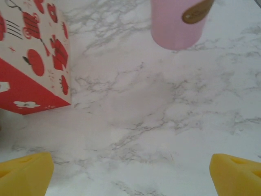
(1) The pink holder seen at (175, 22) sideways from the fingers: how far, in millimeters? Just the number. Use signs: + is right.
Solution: +72
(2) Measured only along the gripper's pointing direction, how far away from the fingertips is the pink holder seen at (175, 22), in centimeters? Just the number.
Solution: 22.3
